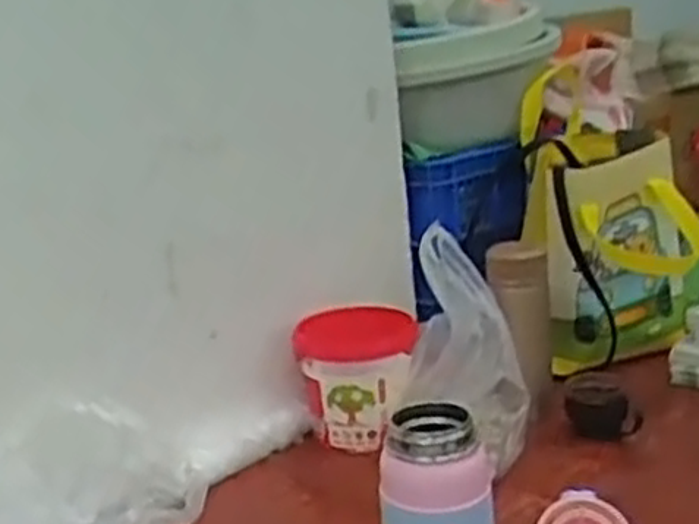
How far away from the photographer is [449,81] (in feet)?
4.642

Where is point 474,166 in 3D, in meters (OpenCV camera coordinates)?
(0.167, -0.129, 1.336)

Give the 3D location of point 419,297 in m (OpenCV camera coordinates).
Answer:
(0.090, 0.046, 1.274)

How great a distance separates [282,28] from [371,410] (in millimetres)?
411

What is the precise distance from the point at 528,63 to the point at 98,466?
0.962 m

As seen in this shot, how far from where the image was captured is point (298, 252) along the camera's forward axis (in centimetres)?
108.7

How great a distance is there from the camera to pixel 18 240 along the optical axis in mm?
1038

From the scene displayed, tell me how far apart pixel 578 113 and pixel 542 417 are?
24.86 inches

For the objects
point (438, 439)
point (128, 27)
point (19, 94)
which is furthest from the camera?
point (19, 94)

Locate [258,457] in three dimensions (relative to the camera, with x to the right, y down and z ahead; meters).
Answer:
(-0.099, 0.213, 1.073)

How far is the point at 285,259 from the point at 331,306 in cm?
11.1

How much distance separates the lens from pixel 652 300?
1.293 metres

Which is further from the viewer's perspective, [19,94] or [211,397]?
[211,397]

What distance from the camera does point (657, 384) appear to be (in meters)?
1.217

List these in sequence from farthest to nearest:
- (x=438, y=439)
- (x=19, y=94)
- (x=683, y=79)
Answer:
(x=683, y=79), (x=19, y=94), (x=438, y=439)

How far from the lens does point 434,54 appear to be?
1.422 m

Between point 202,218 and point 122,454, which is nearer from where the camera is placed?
point 122,454

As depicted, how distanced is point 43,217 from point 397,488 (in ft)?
1.646

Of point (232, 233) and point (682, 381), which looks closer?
point (232, 233)

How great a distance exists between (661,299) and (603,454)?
0.340 meters

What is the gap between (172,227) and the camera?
99.4 cm

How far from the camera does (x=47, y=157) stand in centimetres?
97.4

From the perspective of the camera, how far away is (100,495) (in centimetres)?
87.6
